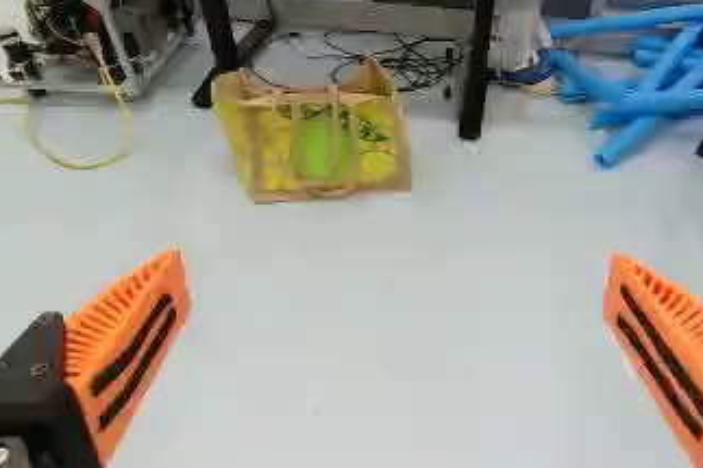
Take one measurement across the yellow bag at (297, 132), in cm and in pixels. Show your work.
Physical size ≈ 45.8 cm
Edge pixels: (229, 139), (400, 123)
Apparent size = √((400 - 229)² + (139 - 123)²) = 172 px
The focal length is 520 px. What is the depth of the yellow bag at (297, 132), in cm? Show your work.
Distance = focal length · physical size / apparent size = 520 · 45.8 / 172 = 138.5 cm
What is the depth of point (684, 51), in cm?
171.0
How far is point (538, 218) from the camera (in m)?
1.365
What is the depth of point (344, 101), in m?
1.309
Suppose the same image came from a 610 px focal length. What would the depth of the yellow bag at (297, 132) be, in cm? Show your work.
Distance = focal length · physical size / apparent size = 610 · 45.8 / 172 = 162.4 cm
